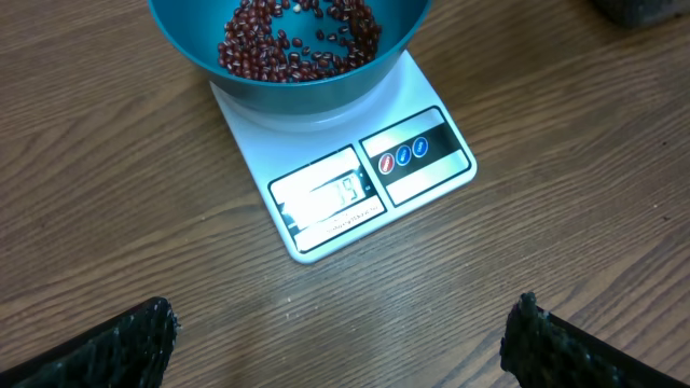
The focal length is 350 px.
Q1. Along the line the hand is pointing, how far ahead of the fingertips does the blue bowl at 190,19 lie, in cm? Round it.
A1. About 18 centimetres.

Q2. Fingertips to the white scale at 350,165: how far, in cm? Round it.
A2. It measures 17 centimetres.

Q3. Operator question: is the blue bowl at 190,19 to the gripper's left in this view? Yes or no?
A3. yes

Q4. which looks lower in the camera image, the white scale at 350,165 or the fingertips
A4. In the camera image, the fingertips appear lower than the white scale at 350,165.

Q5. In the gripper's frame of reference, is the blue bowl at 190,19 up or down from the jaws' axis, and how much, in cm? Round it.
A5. You'd move 8 centimetres up.

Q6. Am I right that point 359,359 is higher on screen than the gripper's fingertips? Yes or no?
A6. No.

